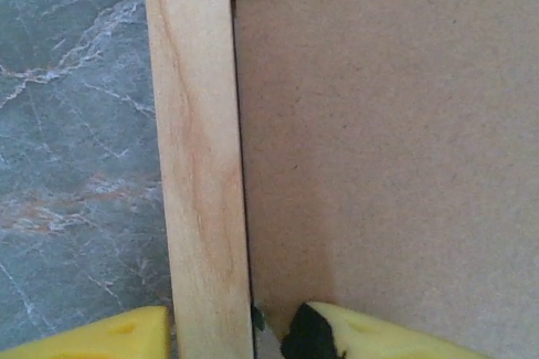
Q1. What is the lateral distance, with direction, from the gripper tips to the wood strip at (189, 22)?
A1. left by 0.9 centimetres

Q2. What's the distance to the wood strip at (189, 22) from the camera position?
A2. roughly 7.7 centimetres

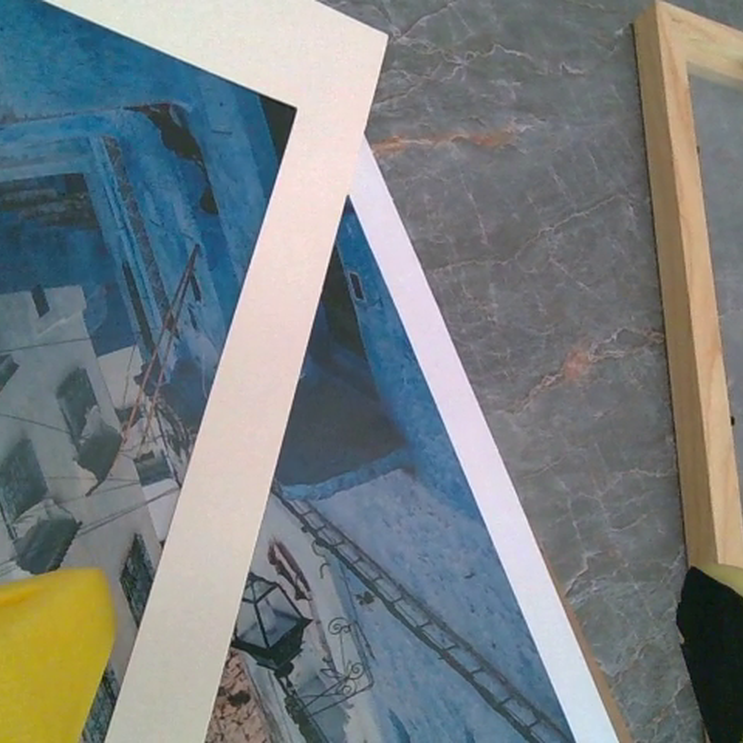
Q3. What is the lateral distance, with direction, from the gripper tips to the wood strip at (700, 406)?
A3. right by 12.1 centimetres

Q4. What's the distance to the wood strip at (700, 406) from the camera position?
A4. roughly 24.0 centimetres

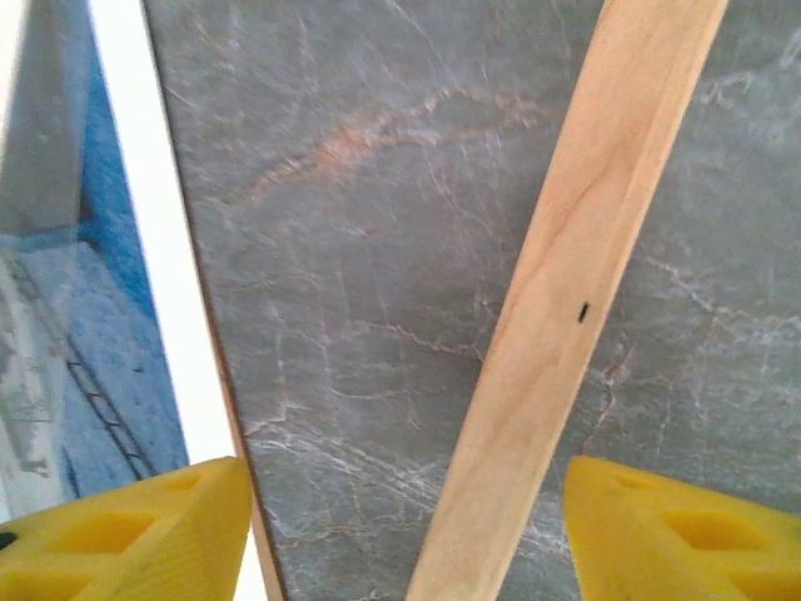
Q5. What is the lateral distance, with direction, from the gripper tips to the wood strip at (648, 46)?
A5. right by 4.3 centimetres

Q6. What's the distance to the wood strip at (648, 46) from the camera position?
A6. roughly 8.7 centimetres

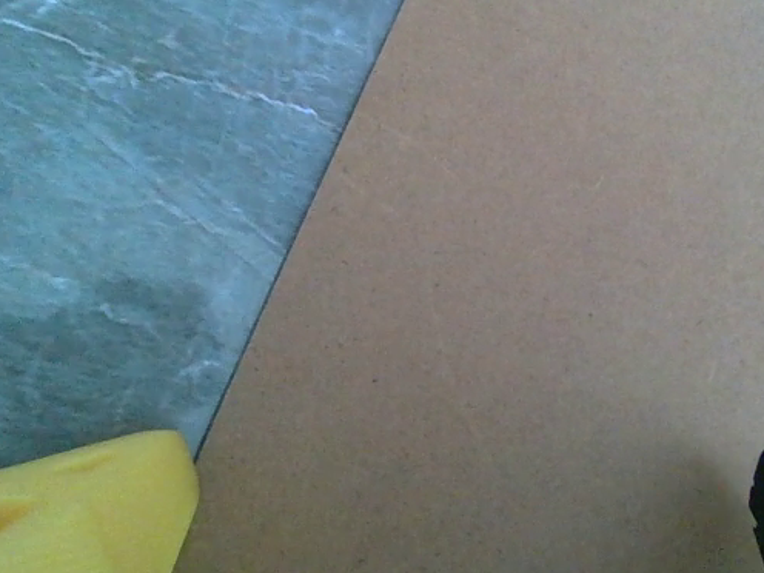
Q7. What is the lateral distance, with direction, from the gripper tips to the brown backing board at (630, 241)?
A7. right by 3.2 centimetres

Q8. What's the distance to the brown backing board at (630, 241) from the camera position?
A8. roughly 12.4 centimetres

